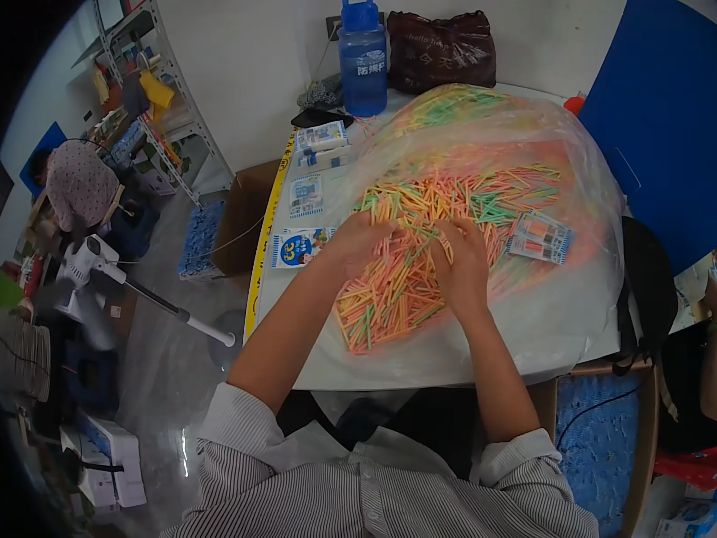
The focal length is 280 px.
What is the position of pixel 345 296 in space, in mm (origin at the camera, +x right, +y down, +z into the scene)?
(-19, 41, 408)

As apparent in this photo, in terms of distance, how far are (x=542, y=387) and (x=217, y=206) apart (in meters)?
1.429

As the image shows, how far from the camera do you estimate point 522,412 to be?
0.254m

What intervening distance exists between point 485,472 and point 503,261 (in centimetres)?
32.4

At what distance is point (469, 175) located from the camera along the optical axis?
47.8cm

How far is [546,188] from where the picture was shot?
0.485 metres

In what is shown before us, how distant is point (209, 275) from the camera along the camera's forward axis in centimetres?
111.8

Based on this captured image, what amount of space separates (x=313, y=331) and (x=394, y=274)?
162 millimetres

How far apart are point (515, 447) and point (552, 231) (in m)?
0.353

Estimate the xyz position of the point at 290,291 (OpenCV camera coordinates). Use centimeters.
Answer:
(-7.3, 2.3, 28.6)

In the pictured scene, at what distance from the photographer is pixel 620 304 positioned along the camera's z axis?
1.091 ft

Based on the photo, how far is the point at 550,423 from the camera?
36.7 cm

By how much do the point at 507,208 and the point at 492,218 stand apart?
6.0cm

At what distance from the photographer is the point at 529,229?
1.338ft

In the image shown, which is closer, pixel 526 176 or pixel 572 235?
pixel 572 235

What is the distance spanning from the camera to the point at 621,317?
12.84 inches

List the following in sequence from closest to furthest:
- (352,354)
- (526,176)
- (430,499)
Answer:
(430,499)
(352,354)
(526,176)

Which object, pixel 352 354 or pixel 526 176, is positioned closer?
pixel 352 354

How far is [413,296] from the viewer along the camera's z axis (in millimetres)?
393

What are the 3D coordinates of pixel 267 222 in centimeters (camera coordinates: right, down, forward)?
(-17.6, -8.9, 50.7)

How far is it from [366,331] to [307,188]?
1.027 feet

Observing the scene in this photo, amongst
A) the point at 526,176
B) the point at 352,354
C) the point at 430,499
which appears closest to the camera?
the point at 430,499

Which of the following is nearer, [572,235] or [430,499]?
[430,499]
